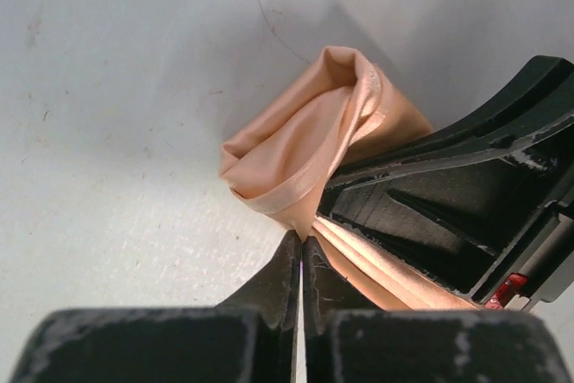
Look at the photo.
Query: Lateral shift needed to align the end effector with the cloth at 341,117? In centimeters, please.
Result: right by 1.5 centimeters
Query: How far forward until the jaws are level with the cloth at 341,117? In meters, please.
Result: approx. 0.034 meters
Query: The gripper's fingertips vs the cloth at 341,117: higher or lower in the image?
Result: lower
